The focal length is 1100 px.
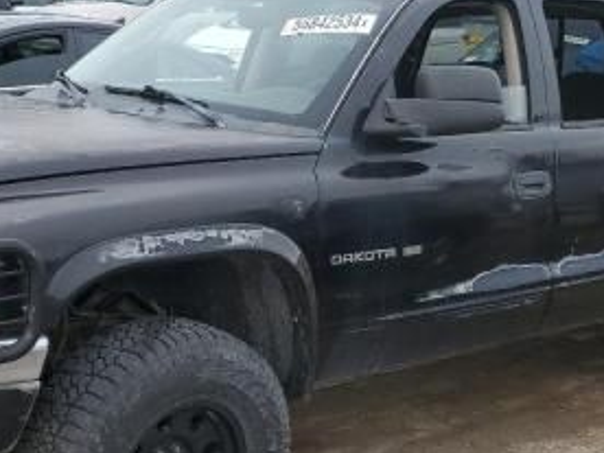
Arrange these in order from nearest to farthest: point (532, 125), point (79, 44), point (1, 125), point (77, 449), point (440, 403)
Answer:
point (77, 449)
point (1, 125)
point (532, 125)
point (440, 403)
point (79, 44)

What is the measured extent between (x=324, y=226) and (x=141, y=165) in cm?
61

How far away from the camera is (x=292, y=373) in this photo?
3416 millimetres

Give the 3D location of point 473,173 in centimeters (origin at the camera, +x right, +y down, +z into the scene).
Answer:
(58, -18, 380)

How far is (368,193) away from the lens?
346 cm

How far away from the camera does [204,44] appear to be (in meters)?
4.01

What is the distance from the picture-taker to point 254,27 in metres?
3.95

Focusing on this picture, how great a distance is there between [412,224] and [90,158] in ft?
3.67

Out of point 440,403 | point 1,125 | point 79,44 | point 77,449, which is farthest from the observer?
point 79,44

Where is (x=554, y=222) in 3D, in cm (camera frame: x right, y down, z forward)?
(93, -1, 412)

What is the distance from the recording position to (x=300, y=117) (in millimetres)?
3522

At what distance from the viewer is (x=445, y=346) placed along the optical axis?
3.85m

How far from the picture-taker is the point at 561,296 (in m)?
4.22

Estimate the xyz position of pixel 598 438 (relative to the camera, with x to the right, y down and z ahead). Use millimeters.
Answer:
(1265, 908, 4708)

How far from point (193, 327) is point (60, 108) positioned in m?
1.15

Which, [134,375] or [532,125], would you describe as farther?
[532,125]

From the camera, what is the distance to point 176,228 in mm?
2963

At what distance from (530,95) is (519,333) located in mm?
887

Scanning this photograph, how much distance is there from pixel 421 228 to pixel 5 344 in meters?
1.52

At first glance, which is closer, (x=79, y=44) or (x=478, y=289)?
(x=478, y=289)

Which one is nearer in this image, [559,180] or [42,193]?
[42,193]

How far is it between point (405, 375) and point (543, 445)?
92 cm

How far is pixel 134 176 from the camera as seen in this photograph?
3.01 m
